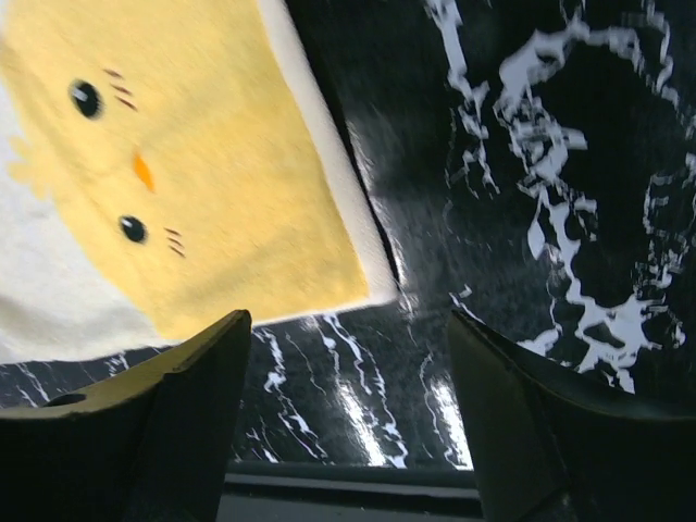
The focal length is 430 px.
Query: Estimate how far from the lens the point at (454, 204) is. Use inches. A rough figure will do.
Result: Roughly 7 in.
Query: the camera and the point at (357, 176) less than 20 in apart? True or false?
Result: true
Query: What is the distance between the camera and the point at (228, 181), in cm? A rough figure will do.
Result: Close to 22 cm.
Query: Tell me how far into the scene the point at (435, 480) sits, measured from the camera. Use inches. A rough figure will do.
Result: About 11 in from the camera.
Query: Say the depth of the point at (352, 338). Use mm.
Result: It's 239 mm away.
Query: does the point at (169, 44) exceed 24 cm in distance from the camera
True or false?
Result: false
